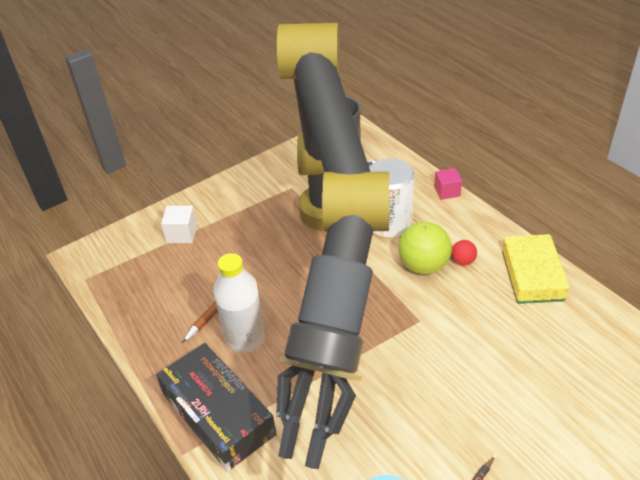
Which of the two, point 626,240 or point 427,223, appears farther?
point 626,240

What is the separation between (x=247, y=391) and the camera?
0.903 metres

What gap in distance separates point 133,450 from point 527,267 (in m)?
1.309

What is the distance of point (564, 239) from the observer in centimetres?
241.5

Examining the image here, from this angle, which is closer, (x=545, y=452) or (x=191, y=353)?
(x=545, y=452)

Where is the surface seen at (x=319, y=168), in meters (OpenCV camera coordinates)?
(-0.001, -0.109, 1.092)

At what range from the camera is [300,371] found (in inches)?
30.54

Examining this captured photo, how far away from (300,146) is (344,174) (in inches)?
12.13

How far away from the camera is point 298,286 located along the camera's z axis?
109.0 cm

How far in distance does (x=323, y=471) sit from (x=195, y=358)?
0.222 metres

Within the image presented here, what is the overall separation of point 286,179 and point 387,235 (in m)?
0.233

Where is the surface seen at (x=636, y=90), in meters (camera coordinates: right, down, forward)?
(1.087, -0.514, 2.460)

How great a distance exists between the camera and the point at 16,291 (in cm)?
237.6

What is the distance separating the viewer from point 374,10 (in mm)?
3642

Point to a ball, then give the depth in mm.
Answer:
(464, 252), 1077 mm

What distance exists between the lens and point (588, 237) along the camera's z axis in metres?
2.416

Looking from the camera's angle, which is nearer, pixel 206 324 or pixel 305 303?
pixel 305 303

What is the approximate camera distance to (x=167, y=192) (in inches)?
106.29

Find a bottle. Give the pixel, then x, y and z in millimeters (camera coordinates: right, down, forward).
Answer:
(238, 306), at (-106, 87, 935)
